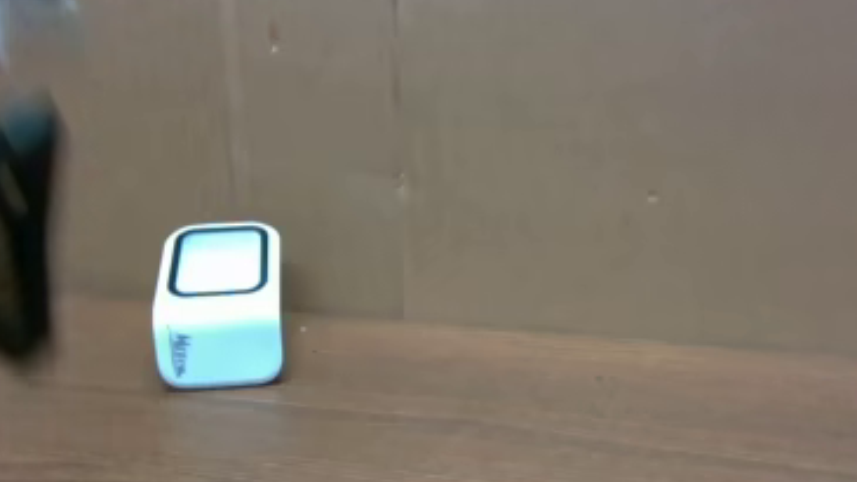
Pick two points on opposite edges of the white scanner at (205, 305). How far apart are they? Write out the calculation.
Actual size ≈ 8.8 cm
Opposite edges: (153, 305), (278, 305)
Size in the image = 278 − 153 = 125 px
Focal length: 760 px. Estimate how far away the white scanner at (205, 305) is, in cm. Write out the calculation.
Depth = focal length × actual size / size in the image = 760 × 8.8 / 125 = 53.5 cm
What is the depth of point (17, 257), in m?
0.21
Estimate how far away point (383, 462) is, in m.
0.46
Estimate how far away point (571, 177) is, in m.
0.58
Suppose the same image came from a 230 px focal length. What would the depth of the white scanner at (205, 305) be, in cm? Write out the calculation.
Depth = focal length × actual size / size in the image = 230 × 8.8 / 125 = 16.2 cm
